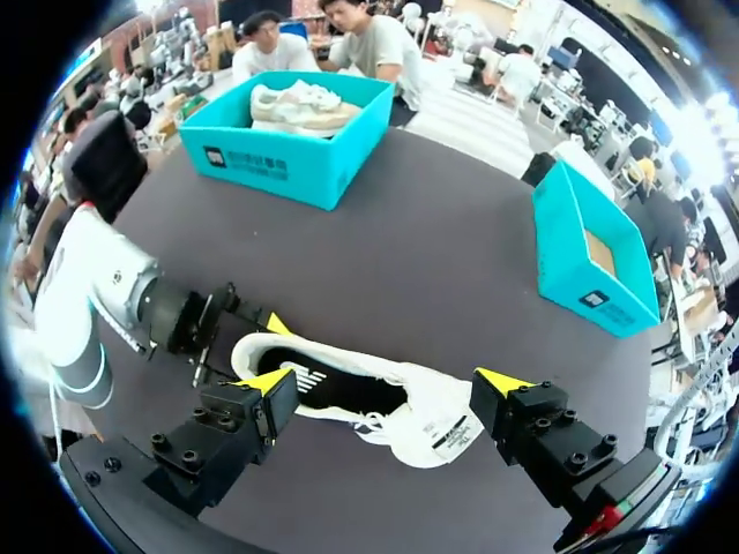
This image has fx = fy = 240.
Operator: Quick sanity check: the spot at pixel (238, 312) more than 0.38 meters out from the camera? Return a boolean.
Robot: false
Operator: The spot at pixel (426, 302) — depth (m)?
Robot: 0.359 meters
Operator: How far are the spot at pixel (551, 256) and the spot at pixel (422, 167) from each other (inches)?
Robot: 12.8 inches
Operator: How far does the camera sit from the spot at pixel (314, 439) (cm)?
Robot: 26.0 centimeters
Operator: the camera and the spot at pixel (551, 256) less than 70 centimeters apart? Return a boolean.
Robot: true
